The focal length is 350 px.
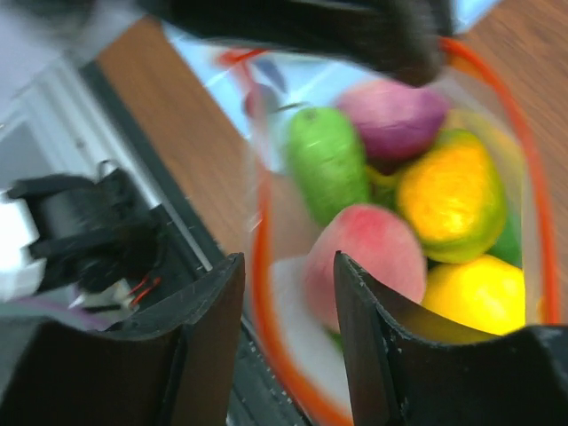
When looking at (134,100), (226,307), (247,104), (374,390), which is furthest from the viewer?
(134,100)

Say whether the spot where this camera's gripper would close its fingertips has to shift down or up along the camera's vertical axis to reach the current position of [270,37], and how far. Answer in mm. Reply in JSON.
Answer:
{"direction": "up", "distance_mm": 67}

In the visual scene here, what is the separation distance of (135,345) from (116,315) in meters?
0.383

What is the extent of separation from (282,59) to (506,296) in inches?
12.34

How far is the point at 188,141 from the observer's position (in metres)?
0.397

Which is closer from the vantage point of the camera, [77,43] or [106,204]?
[106,204]

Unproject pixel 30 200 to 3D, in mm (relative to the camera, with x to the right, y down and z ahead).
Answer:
(-188, -13, 248)

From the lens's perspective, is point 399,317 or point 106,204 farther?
point 106,204

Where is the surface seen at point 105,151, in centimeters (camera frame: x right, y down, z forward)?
(-22.5, -8.1, 41.9)

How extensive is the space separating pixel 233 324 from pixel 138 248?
0.240m

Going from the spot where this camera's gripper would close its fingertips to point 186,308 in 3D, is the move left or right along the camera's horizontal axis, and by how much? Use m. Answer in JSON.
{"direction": "left", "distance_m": 0.024}

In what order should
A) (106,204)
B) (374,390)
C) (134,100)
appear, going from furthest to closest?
(134,100), (106,204), (374,390)

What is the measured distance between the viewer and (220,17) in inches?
3.51

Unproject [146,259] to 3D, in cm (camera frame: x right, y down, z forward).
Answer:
(-14.5, 4.1, 35.0)

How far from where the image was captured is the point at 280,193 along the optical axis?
1.187ft

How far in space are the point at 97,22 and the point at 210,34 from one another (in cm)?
49.3

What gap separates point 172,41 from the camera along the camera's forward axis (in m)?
0.420

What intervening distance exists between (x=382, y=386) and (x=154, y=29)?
1.592 ft

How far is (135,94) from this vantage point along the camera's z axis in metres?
0.424

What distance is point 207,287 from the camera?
102mm

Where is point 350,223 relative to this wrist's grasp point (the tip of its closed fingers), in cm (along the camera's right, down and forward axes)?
(3.2, -1.5, 3.3)

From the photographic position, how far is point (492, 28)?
339 mm

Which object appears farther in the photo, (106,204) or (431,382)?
(106,204)

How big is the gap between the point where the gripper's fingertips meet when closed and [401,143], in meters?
0.108

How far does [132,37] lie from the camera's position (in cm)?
43.7

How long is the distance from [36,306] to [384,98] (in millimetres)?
442

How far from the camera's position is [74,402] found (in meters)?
0.040
